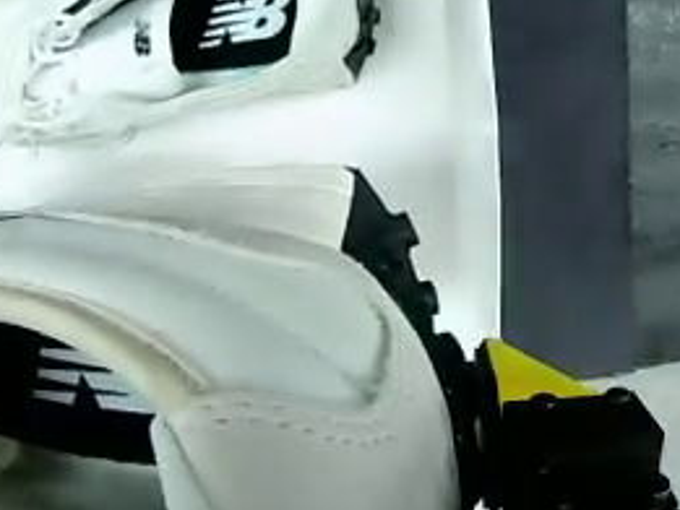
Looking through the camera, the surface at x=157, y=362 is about 7.3 cm away.
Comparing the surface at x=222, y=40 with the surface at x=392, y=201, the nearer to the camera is the surface at x=222, y=40.
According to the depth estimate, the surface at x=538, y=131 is 32.2 cm from the camera.
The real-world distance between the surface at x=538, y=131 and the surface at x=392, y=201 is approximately 10.3 cm.
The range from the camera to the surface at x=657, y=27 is 28.8 cm.
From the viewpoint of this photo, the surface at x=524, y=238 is 34.6 cm away.
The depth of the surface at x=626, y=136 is 31.5 cm.
